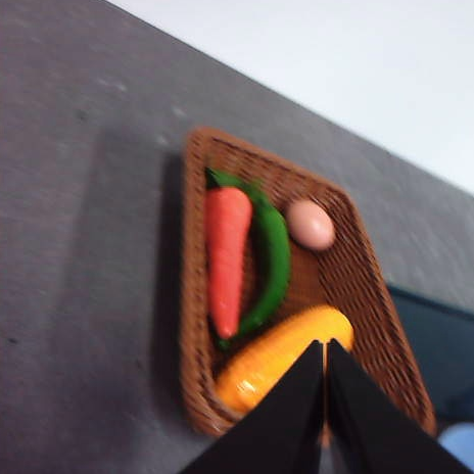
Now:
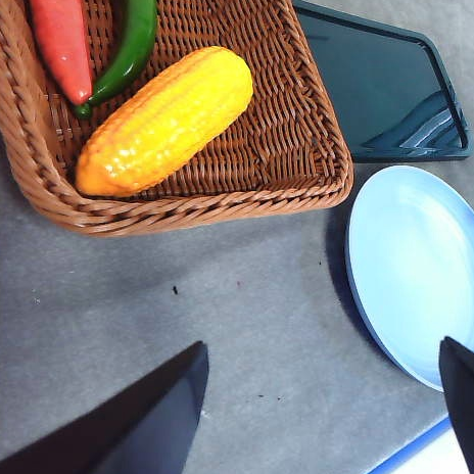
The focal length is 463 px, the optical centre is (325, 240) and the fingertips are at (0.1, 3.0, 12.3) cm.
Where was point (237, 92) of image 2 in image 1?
[341, 341]
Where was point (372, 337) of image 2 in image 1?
out of view
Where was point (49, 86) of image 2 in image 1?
[208, 323]
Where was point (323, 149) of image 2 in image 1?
[406, 395]
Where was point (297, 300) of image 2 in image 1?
out of view
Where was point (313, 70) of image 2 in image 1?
[401, 333]
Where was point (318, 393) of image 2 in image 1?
out of view
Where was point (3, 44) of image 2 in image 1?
[196, 289]
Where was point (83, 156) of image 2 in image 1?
[222, 376]
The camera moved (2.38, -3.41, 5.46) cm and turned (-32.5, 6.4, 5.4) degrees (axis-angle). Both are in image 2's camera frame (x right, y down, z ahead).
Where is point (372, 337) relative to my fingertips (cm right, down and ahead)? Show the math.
Match in image 1: out of view, so can't triangulate
Estimated depth ≈ 36.3 cm
Right of the camera = (x - centre x) * depth / focal length = (372 - 325) * 36.3 / 463 = 3.7 cm
Down from the camera = (y - centre y) * depth / focal length = (337 - 240) * 36.3 / 463 = 7.6 cm
Offset = (right, down, depth) - fingertips = (3.7, 7.6, 36.3) - (0.1, 3.0, 12.3) = (3.6, 4.6, 24.0) cm
Would closing now pinch that exact spot? no
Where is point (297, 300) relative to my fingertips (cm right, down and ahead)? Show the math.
Match in image 1: out of view, so can't triangulate
Estimated depth ≈ 33.2 cm
Right of the camera = (x - centre x) * depth / focal length = (297 - 325) * 33.2 / 463 = -2.0 cm
Down from the camera = (y - centre y) * depth / focal length = (300 - 240) * 33.2 / 463 = 4.3 cm
Offset = (right, down, depth) - fingertips = (-2.0, 4.3, 33.2) - (0.1, 3.0, 12.3) = (-2.1, 1.3, 20.9) cm
Would closing now pinch that exact spot? no
